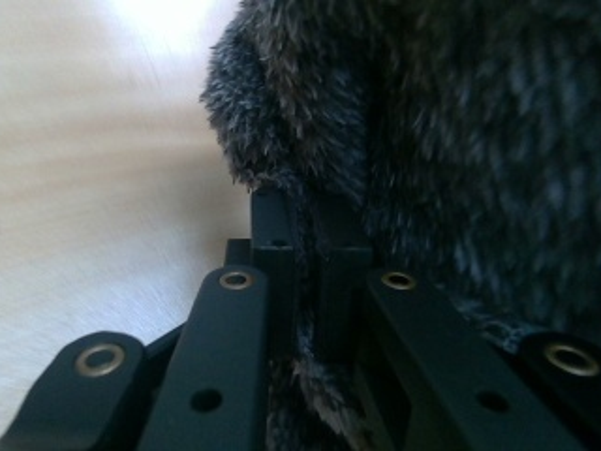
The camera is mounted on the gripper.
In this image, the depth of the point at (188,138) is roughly 15.7 cm.
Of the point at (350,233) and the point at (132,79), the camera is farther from the point at (132,79).
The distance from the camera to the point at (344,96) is 9.7 cm.
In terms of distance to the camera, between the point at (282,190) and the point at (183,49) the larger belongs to the point at (183,49).
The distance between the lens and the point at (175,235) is 13.7 cm.
